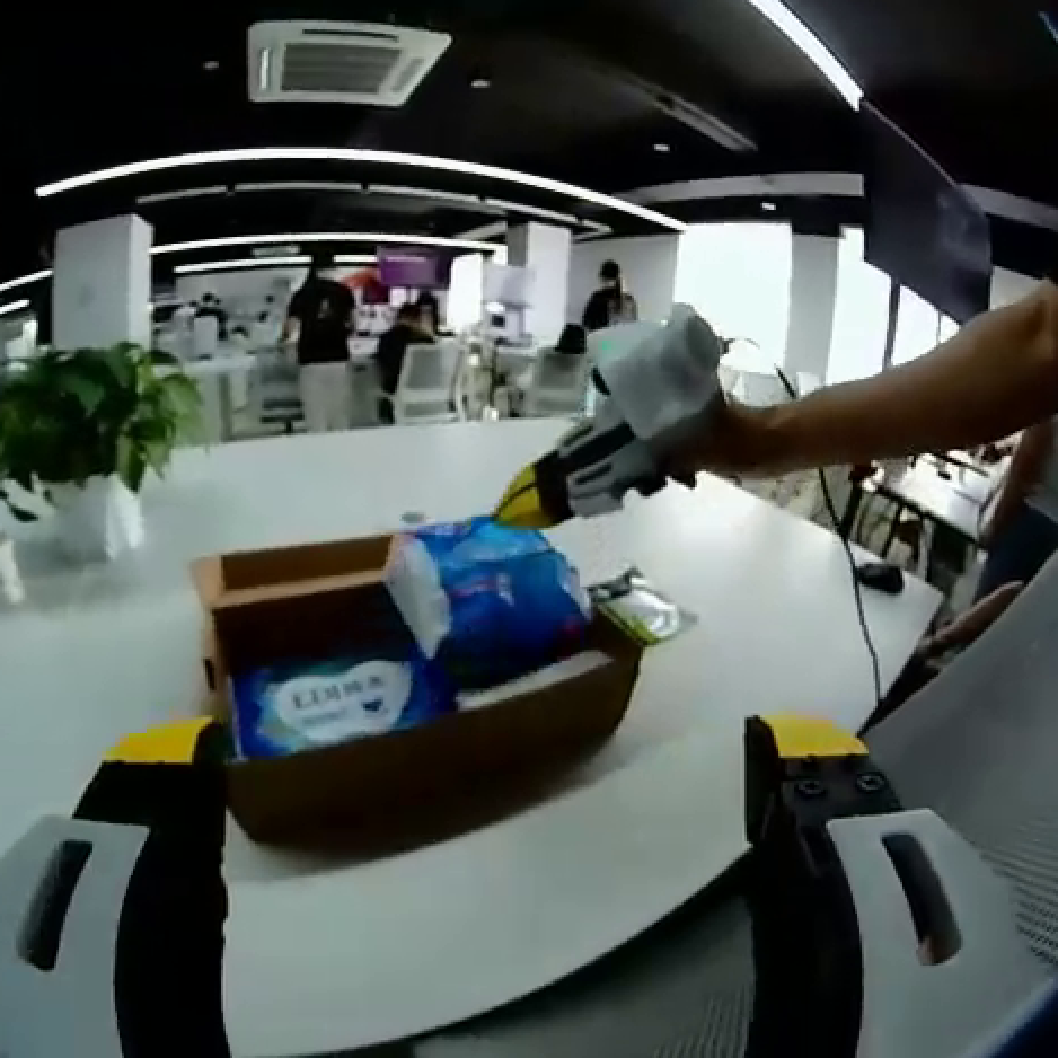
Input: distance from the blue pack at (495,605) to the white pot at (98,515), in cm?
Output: 56.1cm.
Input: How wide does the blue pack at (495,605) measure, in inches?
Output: 4.6in.
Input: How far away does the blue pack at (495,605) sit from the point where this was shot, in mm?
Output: 305mm.
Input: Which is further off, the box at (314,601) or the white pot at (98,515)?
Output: The white pot.
